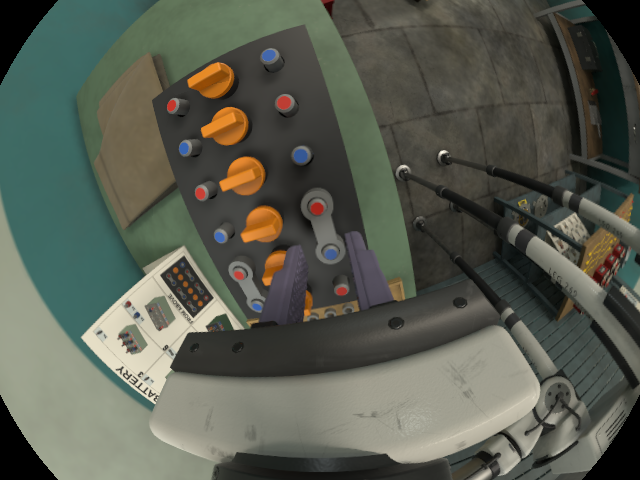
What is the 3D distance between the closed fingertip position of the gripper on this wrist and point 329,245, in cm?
2.4

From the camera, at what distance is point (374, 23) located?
2.340 ft

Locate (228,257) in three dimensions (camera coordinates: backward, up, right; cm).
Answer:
(-19.9, -1.7, -9.1)

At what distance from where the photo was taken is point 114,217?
36.1cm

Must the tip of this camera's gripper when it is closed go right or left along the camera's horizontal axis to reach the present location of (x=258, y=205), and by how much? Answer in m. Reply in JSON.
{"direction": "left", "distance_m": 0.057}

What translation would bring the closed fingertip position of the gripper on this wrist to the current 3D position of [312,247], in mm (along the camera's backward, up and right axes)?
(-40, 1, -11)

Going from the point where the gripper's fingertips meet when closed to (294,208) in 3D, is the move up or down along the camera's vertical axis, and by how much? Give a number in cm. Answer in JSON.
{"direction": "up", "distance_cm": 3.4}

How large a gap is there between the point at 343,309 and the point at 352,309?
19 mm

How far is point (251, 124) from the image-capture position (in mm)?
144

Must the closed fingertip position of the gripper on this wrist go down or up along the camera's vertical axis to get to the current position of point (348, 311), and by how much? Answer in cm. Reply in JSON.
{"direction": "down", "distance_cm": 14.4}

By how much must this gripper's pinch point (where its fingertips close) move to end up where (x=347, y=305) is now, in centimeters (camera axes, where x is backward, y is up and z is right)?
(-27.2, -12.7, 5.2)

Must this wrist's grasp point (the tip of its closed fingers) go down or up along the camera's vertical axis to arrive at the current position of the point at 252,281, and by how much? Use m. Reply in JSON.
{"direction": "down", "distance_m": 0.032}

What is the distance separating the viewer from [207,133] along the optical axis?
0.383 feet

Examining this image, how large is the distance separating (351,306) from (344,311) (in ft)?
0.062

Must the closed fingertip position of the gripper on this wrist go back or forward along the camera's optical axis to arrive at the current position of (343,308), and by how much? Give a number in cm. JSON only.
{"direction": "forward", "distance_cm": 27.3}

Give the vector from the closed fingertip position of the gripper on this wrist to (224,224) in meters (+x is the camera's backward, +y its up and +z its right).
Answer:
(-0.027, 0.022, -0.090)

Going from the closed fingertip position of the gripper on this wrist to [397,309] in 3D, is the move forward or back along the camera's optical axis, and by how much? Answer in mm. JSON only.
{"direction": "back", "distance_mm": 93}

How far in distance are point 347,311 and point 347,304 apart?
0.066ft

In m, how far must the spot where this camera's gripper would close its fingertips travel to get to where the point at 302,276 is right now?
0.030

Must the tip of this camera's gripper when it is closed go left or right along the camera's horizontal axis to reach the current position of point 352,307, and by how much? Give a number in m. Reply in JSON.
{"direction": "right", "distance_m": 0.063}
